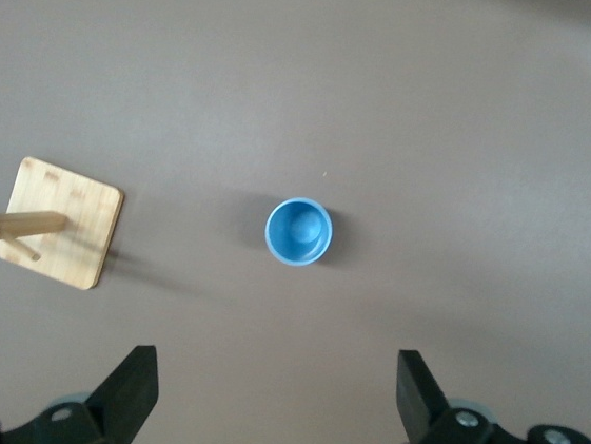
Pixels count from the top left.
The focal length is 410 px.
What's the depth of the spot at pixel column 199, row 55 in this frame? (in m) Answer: 0.590 meters.
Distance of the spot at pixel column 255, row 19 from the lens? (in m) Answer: 0.581 meters.
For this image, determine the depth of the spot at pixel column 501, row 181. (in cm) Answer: 56.5 centimeters.
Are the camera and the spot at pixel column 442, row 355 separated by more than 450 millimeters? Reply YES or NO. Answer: YES.
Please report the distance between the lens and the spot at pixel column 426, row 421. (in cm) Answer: 11.5 centimeters.
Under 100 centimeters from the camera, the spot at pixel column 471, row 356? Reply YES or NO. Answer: YES.
